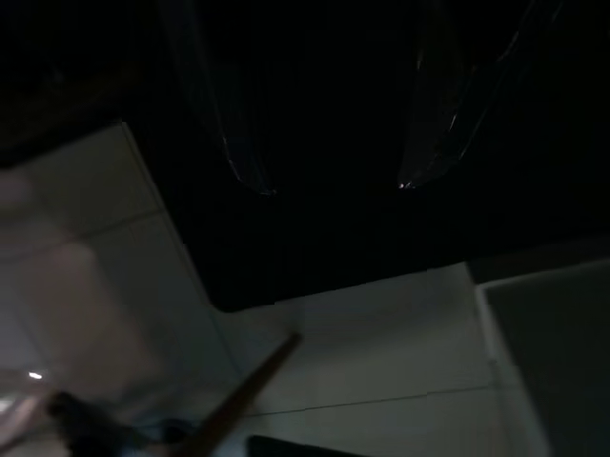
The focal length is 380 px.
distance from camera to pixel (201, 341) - 36 inches.
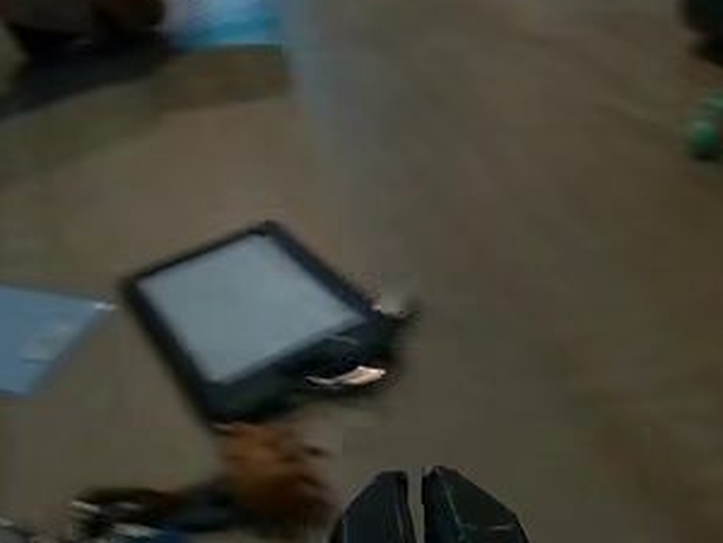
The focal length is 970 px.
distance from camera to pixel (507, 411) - 11 inches.
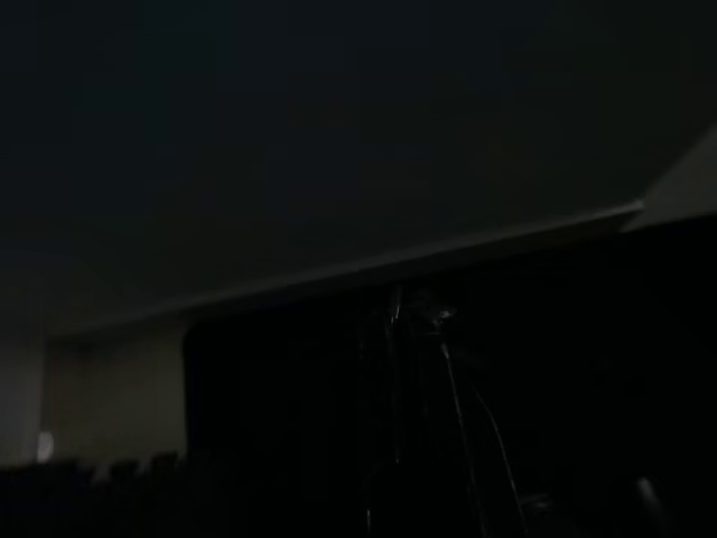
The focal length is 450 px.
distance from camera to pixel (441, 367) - 4 inches.
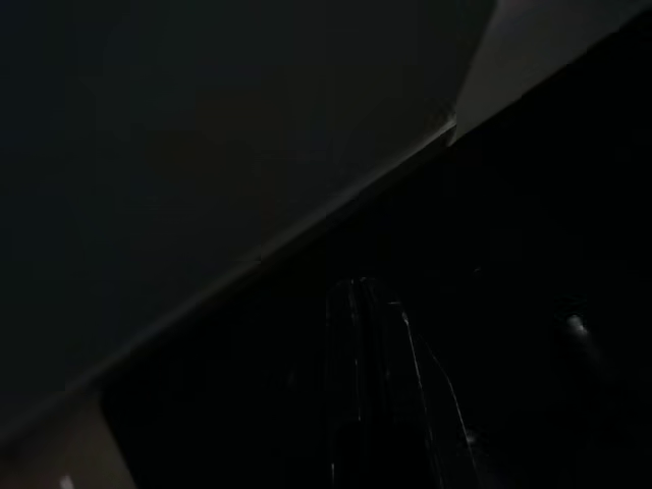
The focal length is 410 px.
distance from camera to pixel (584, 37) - 34 inches.
